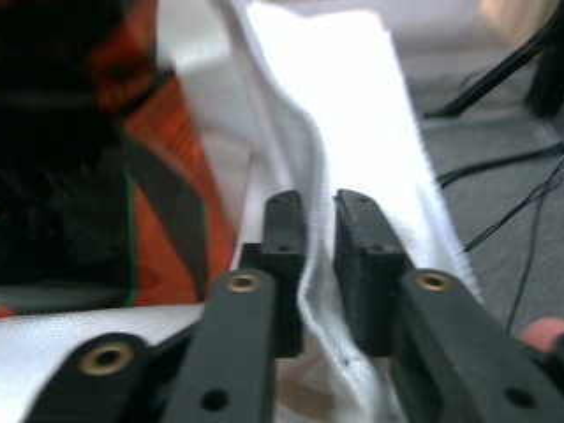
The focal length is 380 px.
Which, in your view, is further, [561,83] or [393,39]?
[393,39]

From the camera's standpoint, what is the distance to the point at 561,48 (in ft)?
3.576

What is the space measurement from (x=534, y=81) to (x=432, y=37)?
0.665 meters

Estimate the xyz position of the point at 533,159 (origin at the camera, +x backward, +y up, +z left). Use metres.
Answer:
(-1.145, 0.160, -0.773)

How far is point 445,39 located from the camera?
1.729m

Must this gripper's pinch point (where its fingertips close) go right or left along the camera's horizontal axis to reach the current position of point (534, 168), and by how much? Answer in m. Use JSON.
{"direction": "right", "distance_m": 0.751}

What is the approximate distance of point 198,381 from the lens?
0.051 metres

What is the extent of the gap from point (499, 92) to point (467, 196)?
0.563m

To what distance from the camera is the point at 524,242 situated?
3.161ft

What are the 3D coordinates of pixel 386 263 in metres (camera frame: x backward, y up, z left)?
(-0.076, -0.010, -0.021)

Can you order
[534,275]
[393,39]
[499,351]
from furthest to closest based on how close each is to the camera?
[393,39], [534,275], [499,351]

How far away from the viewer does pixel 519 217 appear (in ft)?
3.339

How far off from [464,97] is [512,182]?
1.211 feet

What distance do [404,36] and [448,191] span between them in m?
1.051

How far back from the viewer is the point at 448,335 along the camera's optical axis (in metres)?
0.057

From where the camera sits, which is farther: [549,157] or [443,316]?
[549,157]

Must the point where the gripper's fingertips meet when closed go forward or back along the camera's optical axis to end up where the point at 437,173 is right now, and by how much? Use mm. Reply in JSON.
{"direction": "forward", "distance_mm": 1064}

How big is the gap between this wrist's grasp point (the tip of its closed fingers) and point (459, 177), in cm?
117.5

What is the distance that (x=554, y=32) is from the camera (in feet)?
3.508

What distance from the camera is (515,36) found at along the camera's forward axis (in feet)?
5.086

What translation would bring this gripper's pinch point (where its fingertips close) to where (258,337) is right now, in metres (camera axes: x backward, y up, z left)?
(0.054, -0.013, 0.016)

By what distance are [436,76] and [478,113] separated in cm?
30.5

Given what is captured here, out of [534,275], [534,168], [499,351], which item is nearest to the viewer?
[499,351]

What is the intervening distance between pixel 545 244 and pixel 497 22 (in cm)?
123.3

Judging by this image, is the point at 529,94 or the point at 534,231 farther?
the point at 529,94

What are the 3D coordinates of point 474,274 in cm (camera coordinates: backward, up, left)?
(-93.0, -15.5, -47.9)

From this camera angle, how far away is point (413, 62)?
1647mm
